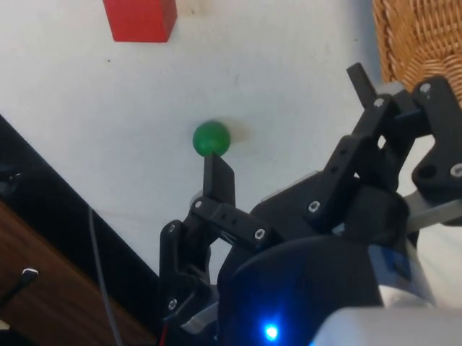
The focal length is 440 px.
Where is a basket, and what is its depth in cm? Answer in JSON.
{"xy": [418, 36], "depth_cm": 39.6}
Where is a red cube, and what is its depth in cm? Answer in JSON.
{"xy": [139, 19], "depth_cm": 37.9}
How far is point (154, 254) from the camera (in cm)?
77.0
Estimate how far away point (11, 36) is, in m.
0.466
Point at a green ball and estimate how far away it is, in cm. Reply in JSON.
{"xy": [211, 137], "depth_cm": 49.6}
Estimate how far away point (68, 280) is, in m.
0.946
